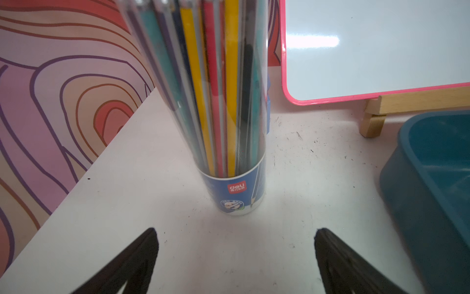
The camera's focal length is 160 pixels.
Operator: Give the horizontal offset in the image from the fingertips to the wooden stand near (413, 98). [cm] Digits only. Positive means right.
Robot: 18.9
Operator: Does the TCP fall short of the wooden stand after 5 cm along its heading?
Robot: Yes.
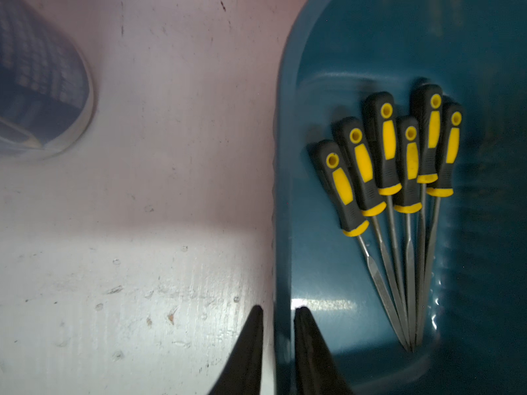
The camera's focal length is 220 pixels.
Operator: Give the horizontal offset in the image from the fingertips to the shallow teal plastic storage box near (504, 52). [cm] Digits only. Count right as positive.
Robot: 12.1
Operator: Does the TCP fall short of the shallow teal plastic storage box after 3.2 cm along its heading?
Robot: Yes.
